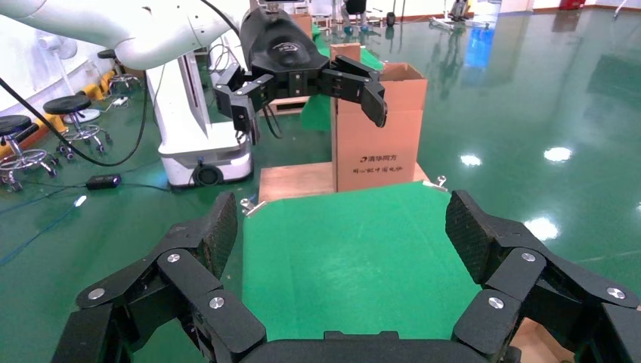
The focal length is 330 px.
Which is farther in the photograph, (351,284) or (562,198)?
(562,198)

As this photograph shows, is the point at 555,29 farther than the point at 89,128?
Yes

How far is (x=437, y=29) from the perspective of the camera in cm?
625.7

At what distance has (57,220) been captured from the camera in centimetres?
224.7

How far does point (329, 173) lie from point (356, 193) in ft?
4.391

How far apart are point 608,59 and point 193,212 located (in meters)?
5.390

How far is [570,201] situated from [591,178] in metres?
0.382

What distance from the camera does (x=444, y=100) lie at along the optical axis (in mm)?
3459

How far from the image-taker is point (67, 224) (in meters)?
2.200

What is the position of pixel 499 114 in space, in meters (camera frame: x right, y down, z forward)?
(1.677, -0.669, 3.113)

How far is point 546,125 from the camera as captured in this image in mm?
2868

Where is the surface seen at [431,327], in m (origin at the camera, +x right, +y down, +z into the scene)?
(0.206, 0.271, 0.622)

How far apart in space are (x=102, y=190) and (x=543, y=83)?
4.543 m

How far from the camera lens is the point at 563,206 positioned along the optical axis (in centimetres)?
198.2

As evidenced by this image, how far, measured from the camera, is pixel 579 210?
6.362ft

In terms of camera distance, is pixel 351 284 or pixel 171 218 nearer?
pixel 351 284

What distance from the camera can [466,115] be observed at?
123.33 inches
